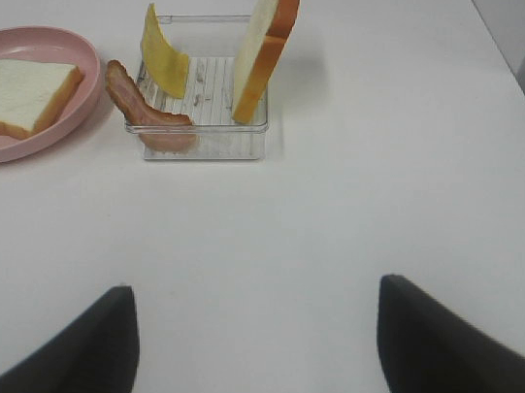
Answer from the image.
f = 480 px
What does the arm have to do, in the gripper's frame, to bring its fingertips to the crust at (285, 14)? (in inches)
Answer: right: 1.4 in / up: 2.5 in / forward: 12.6 in
